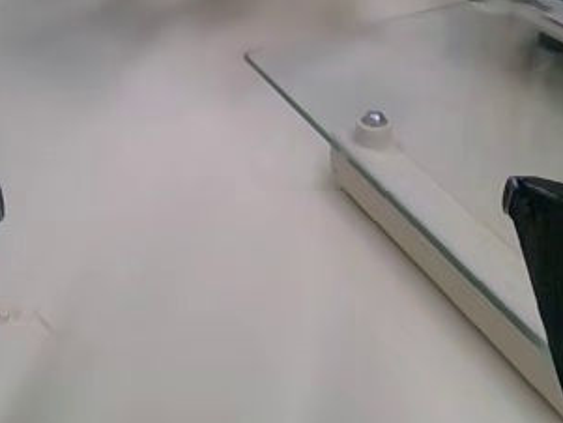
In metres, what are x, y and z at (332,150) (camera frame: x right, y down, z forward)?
(0.019, -0.023, 0.281)

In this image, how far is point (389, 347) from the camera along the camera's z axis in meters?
0.220

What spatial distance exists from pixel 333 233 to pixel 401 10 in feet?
0.668

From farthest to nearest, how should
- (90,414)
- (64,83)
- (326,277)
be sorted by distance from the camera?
(64,83) → (326,277) → (90,414)

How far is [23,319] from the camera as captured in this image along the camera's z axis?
22.7 centimetres

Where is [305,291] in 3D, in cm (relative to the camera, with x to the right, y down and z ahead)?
(0.7, 2.5, 23.8)

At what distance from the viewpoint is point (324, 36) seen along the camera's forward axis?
389 mm

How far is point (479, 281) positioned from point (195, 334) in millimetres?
83

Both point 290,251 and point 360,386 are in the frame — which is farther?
point 290,251

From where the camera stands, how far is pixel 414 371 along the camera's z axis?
21.2 centimetres

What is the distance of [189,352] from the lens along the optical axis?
217 millimetres

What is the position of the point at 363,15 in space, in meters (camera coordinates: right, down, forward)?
(0.046, -0.109, 0.410)

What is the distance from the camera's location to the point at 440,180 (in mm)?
283

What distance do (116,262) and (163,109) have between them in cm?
10.5

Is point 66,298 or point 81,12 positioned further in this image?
point 81,12

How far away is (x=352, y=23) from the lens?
0.403 metres

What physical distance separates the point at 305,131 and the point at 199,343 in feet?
0.406

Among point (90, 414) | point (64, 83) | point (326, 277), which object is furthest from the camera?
point (64, 83)

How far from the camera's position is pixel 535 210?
9.8 centimetres

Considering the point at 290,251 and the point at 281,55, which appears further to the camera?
the point at 281,55

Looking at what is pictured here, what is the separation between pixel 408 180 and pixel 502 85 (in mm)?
130

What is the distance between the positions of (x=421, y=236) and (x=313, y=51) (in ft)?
0.572

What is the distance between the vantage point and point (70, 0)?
0.430m
